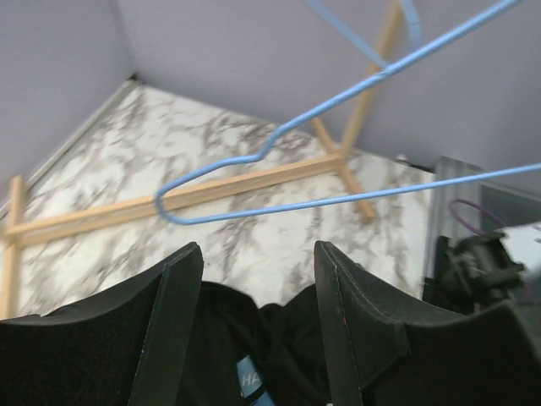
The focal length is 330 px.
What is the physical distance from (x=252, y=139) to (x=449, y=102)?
15.36 inches

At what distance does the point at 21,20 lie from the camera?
528 millimetres

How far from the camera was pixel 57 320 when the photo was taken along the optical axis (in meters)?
0.06

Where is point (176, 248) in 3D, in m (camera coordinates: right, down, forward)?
(-0.166, 0.069, 0.563)

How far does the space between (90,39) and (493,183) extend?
0.88 metres

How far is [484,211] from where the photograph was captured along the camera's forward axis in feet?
2.10

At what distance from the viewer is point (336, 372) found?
0.10 metres

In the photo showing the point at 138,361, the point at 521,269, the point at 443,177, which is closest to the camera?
the point at 138,361

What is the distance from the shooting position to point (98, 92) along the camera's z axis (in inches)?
28.68

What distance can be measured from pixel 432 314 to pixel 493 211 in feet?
2.33

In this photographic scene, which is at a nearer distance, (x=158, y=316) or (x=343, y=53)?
(x=158, y=316)

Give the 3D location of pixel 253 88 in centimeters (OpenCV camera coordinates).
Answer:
(-4.6, -26.7, 74.2)

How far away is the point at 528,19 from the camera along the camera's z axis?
476mm

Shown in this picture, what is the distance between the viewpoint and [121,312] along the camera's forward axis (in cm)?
7.3

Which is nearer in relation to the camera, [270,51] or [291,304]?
[291,304]

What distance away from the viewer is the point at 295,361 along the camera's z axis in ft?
1.34

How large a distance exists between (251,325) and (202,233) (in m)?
0.20

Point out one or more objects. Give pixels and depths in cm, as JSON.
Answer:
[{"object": "blue neck label", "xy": [249, 381], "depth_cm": 40.1}]
